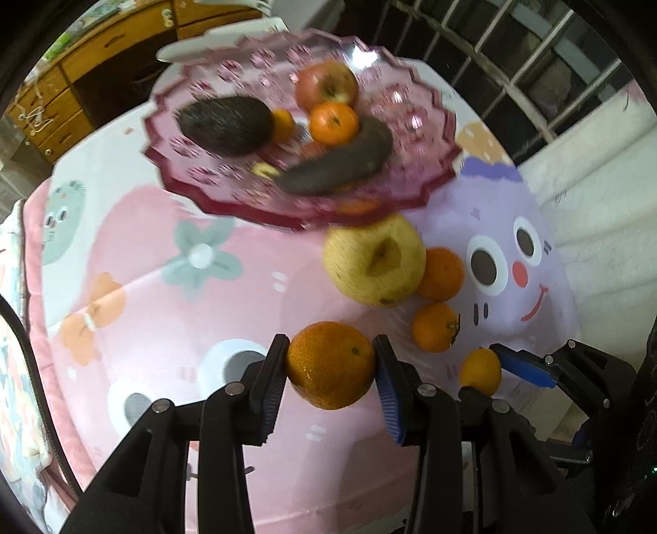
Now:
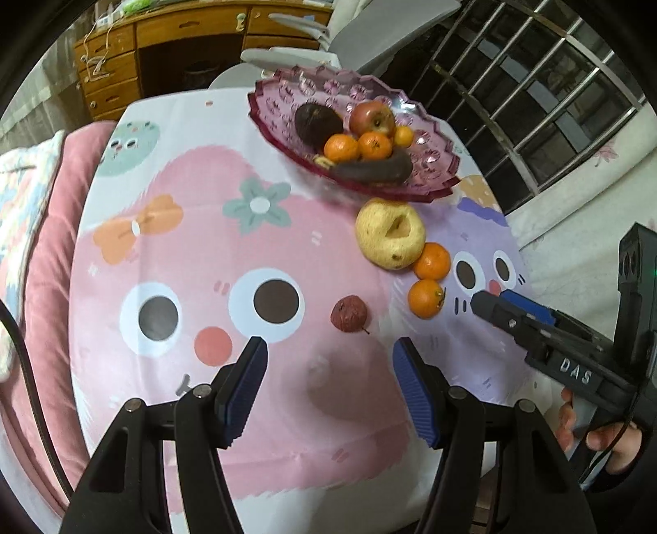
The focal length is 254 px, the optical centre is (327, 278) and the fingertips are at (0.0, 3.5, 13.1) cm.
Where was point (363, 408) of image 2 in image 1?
[374, 463]
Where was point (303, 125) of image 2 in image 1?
[214, 137]
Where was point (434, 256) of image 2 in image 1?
[440, 269]
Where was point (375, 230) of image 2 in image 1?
[348, 274]
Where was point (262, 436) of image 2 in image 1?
[274, 504]
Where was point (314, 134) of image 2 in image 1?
[236, 140]
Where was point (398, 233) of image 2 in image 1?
[384, 266]
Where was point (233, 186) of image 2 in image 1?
[166, 239]
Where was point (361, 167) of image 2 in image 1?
[315, 169]
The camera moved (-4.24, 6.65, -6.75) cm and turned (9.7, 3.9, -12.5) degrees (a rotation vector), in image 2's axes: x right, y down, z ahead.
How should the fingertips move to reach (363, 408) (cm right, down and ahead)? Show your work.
Match in image 1: (374, 463)
Lens distortion: too large to triangulate
Depth by eye ≈ 21.1 cm
Right of the camera ≈ 3.3 cm
Down from the camera ≈ 12.0 cm
Offset = (right, down, depth) - fingertips = (3.3, 12.0, 21.1) - (0.0, 3.5, 13.1) = (3.3, 8.5, 8.0) cm
Between the fingers? no
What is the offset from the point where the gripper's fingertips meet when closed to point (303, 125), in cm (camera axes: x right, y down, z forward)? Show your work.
Match in image 1: (214, 137)
Lens distortion: too large to triangulate
Depth by eye ≈ 23.3 cm
Right of the camera ≈ -2.5 cm
Down from the camera ≈ -16.2 cm
Offset = (right, down, depth) - fingertips = (-2.5, -16.2, 23.3) - (0.0, 3.5, 13.1) = (-2.5, -19.7, 10.2) cm
Between the fingers? no
